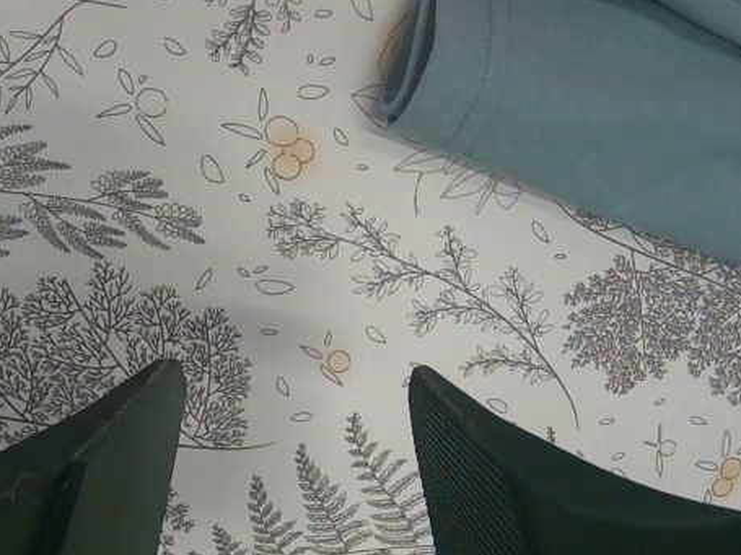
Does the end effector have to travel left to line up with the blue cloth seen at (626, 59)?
No

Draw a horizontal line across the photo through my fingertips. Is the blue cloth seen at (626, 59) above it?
Yes

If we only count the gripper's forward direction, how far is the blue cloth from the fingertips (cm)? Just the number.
9.6

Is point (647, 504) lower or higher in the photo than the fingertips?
Lower

